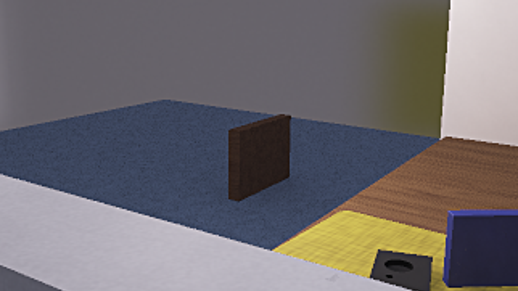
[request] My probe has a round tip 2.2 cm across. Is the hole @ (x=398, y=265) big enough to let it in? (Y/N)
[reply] Y
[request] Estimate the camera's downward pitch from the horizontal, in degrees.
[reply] 14°
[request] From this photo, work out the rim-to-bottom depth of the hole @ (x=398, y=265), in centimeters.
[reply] 0.7 cm
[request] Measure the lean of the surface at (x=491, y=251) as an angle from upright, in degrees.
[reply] 0°
